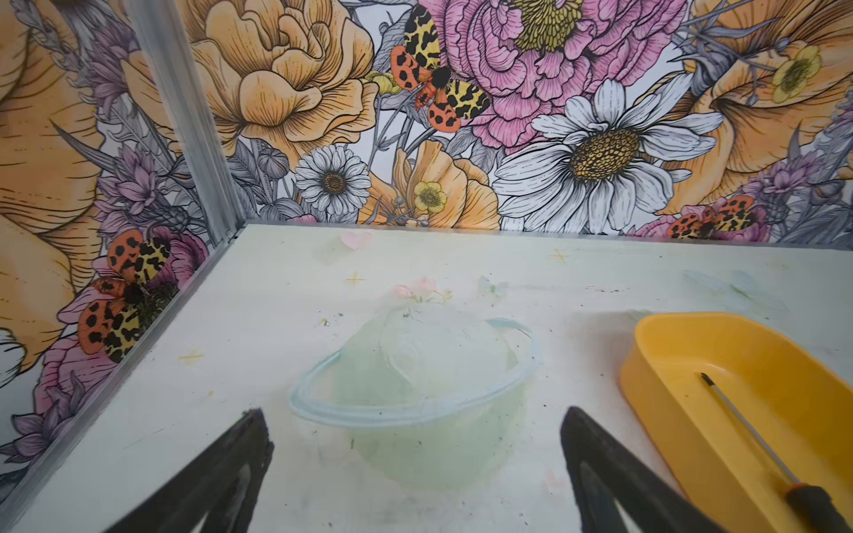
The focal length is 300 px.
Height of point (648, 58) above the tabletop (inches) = 10.0
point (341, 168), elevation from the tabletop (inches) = 3.4
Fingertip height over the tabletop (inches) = 7.5
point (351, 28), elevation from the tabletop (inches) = 10.5
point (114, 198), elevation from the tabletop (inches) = 4.4
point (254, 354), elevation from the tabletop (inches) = 0.0
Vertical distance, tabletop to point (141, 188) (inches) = 4.1
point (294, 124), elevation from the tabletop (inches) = 5.8
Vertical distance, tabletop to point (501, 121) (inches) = 6.6
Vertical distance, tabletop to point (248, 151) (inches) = 4.2
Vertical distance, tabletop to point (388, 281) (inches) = 0.0
